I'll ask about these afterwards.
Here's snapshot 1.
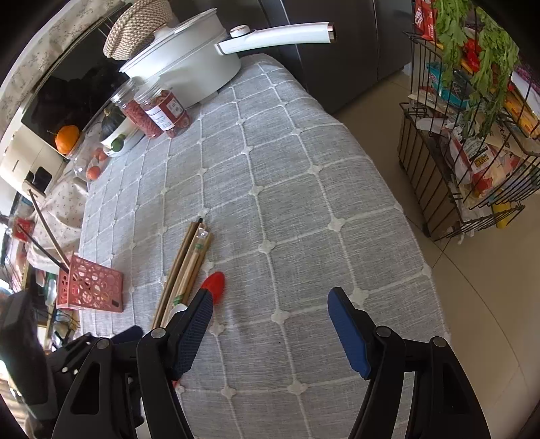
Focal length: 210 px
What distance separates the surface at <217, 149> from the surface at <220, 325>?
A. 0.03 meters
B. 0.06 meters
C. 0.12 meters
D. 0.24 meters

D

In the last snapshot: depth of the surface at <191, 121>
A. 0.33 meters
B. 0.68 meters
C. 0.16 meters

A

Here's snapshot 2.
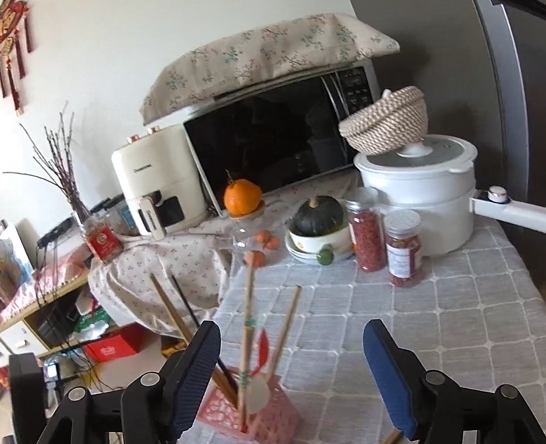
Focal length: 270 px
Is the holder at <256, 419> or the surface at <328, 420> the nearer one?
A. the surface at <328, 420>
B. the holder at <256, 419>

B

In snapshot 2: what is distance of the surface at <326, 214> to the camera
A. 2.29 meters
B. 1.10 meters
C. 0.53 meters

C

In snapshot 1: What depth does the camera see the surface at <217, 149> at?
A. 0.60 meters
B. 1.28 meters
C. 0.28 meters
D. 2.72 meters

C

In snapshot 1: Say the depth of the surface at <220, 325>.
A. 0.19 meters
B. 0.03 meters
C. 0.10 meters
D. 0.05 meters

A

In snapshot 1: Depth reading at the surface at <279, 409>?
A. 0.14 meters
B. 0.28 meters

A

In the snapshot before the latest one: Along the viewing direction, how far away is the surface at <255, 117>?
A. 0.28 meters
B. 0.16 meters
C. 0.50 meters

A

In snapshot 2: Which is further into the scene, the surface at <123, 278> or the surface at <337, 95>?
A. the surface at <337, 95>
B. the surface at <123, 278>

B

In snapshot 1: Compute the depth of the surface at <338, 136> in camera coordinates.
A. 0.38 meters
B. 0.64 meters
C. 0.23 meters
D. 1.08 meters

C

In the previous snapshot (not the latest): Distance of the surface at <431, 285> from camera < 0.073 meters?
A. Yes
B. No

B

